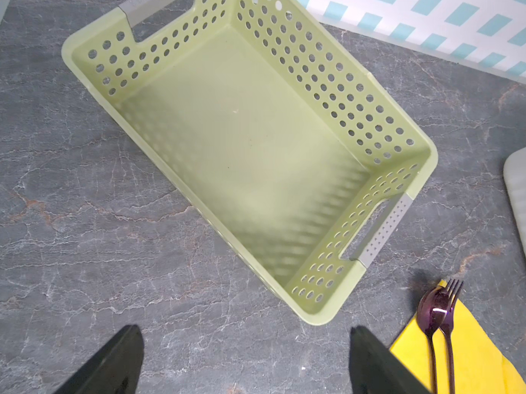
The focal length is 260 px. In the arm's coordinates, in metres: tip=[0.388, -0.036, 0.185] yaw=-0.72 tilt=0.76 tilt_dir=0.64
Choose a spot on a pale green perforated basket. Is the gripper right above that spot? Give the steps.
Pale green perforated basket: pixel (329, 94)
Going straight down, the gripper lands at: (207, 299)
Gap right in the picture: about 0.131 m
Gap up in the picture: about 0.211 m
Picture right, in the arm's axes = (cos(yaw), sin(yaw)) = (cos(-0.72), sin(-0.72)) = (0.752, -0.659)
Picture up, in the arm's axes = (-sin(yaw), cos(yaw)) = (0.659, 0.752)
Move = gap right * picture right + gap up * picture up = 0.131 * (0.752, -0.659) + 0.211 * (0.659, 0.752) = (0.238, 0.072) m
New position = tip + move = (0.388, -0.036) + (0.238, 0.072) = (0.626, 0.036) m
Distance to move = sqrt(0.238^2 + 0.072^2) = 0.249 m
Lined up (within 0.02 m)? 0.249 >= 0.02, so no
